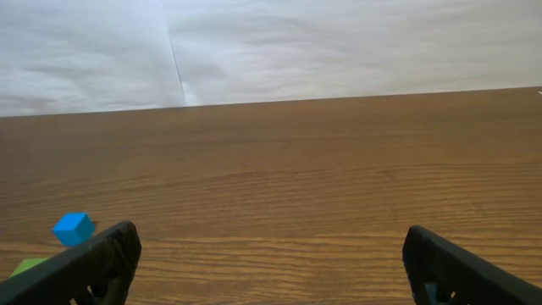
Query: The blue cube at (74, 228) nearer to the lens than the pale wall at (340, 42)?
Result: Yes.
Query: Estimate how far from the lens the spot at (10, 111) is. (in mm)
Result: ~671 millimetres.
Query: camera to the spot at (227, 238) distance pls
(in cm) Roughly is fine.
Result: ~31 centimetres.
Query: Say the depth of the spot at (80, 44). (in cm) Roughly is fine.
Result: ~58 centimetres.
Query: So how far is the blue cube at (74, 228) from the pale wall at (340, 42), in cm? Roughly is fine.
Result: ~53 centimetres.
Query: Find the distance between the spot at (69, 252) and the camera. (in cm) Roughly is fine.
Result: ~7 centimetres.
